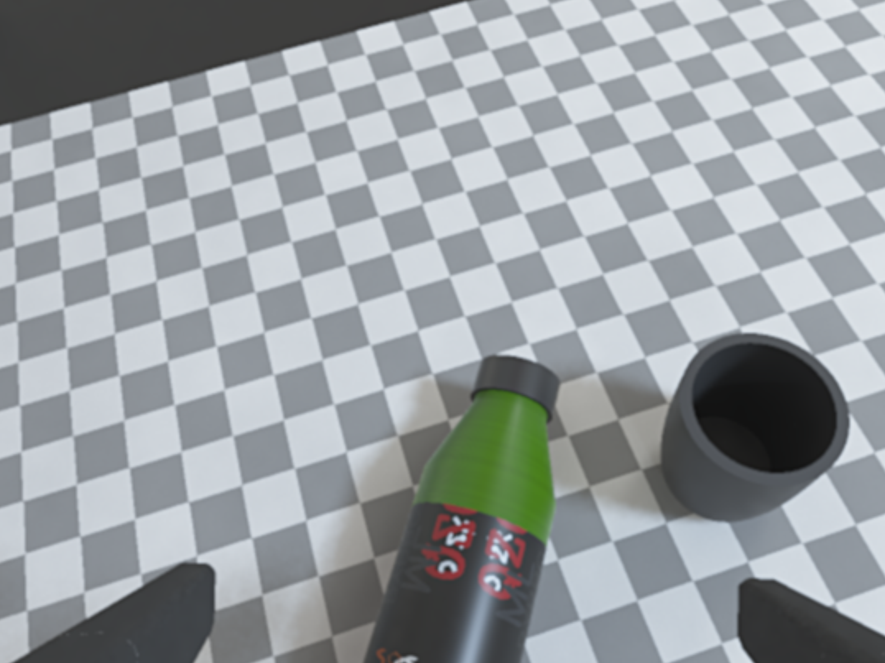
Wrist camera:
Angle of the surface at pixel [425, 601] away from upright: 71 deg
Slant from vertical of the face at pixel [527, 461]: 52 deg
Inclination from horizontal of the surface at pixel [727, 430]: 1 deg
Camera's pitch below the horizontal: 63 deg
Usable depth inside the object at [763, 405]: 2.1 inches
